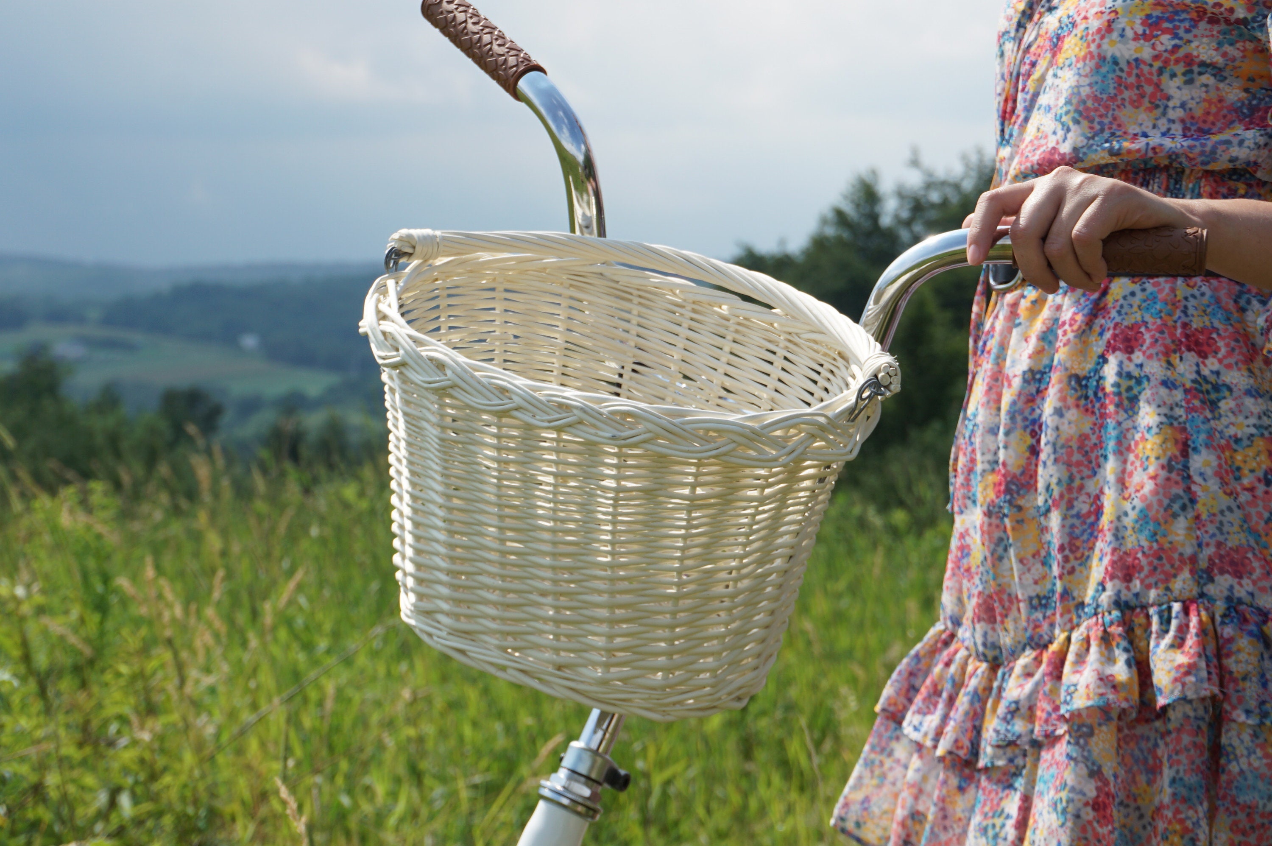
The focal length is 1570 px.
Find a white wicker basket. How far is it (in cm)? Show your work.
Location: (611, 458)
Endpoints: (393, 244), (786, 618)
Apparent size = √((786 - 393)² + (618 - 244)²) = 543 px
Physical size ≈ 28.6 cm
Depth = focal length · physical size / apparent size = 1570 · 28.6 / 543 = 82.7 cm
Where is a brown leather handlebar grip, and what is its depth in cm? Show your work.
Location: (1156, 252)
Endpoints: (1104, 253), (1205, 251)
Apparent size = √((1205 - 1104)² + (253 - 251)²) = 101 px
Physical size ≈ 5.1 cm
Depth = focal length · physical size / apparent size = 1570 · 5.1 / 101 = 79.3 cm
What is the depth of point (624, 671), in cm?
82.3
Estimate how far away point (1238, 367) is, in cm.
88.7
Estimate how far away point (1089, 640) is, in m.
0.90
